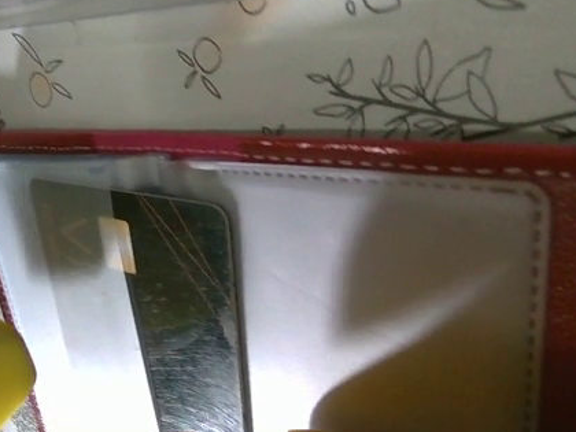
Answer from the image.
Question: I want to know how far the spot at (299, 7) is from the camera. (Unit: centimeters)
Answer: 7.7

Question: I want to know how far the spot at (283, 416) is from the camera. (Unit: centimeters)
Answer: 9.9

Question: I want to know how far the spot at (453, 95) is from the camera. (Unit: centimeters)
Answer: 6.9

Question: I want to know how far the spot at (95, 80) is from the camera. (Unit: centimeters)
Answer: 10.7

